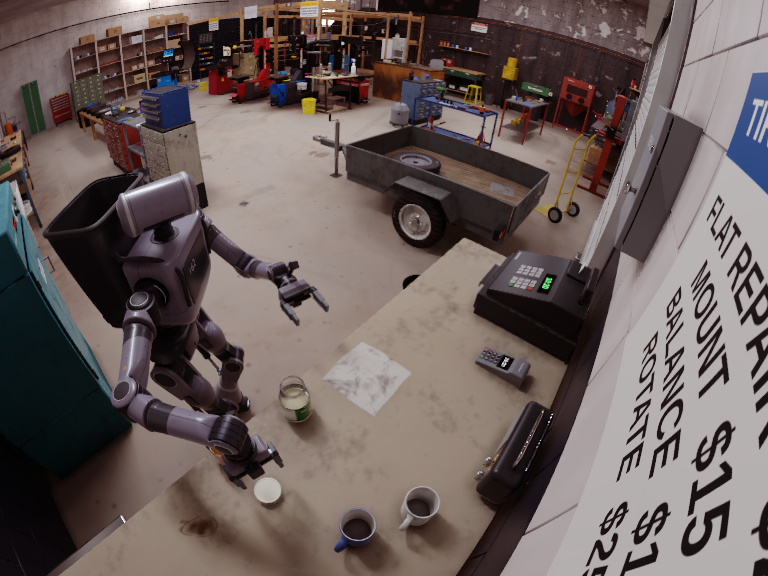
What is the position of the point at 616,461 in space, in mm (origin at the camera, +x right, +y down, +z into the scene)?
(257, 192, 313)

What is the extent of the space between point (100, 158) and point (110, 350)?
5068 mm

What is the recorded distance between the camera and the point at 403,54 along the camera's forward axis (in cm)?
894.5

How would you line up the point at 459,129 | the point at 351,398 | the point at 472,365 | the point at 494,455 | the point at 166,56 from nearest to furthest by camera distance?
the point at 494,455
the point at 351,398
the point at 472,365
the point at 459,129
the point at 166,56

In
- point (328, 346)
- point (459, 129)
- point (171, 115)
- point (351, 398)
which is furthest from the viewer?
point (459, 129)

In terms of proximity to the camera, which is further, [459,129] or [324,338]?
[459,129]

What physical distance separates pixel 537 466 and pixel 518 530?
24.9cm

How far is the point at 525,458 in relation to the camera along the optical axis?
2.424 ft

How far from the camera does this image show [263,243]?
3132 millimetres

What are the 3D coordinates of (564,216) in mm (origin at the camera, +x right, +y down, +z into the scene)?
(2274, -901, 4135)

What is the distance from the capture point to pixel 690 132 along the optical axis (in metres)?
0.519

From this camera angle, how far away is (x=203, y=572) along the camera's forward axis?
0.583m

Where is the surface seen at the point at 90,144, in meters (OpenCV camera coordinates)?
(-6.294, -3.077, 5.570)

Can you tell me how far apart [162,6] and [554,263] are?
14928 mm

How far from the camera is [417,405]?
3.323 ft

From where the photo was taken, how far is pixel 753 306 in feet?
0.578

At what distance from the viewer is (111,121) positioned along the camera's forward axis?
3742 mm

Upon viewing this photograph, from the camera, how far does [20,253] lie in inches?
35.59

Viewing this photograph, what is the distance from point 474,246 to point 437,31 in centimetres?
1079.8

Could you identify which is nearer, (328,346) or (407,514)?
(407,514)

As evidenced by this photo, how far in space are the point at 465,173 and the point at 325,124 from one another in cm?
359.0

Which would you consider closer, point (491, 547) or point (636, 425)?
point (636, 425)

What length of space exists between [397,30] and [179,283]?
1236.6 centimetres
